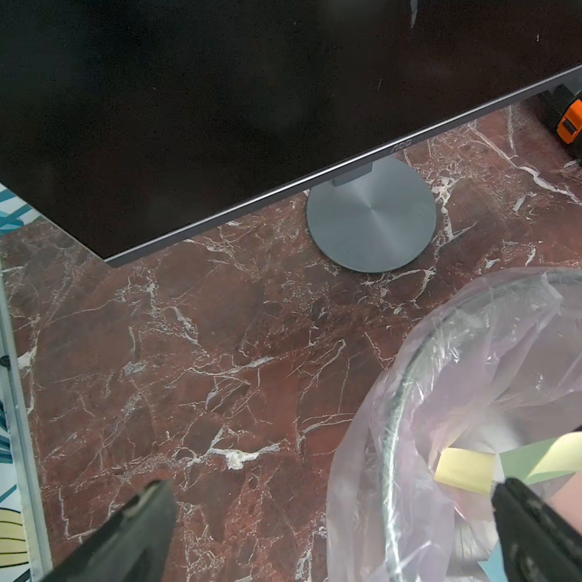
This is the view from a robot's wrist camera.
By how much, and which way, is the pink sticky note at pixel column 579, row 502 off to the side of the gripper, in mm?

Just about 188 mm right.

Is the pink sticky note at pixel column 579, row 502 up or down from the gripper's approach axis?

Go down.

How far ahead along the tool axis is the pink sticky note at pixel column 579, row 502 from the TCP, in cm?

About 10.6 cm along the axis.

